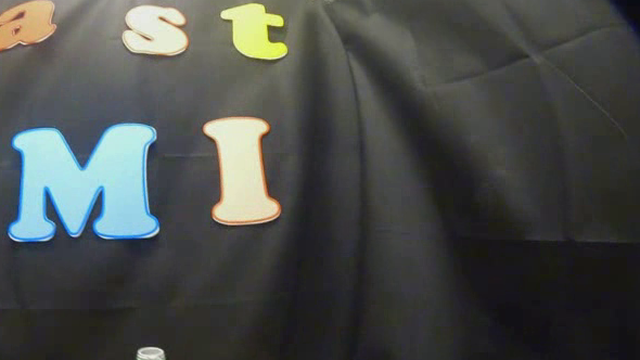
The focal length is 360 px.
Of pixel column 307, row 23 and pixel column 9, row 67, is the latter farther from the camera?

No.

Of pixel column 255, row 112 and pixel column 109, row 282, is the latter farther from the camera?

No.

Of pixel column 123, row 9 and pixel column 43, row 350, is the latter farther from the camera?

No.

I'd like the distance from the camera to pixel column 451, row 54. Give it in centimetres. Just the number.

79.3

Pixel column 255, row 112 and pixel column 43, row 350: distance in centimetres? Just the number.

83.5

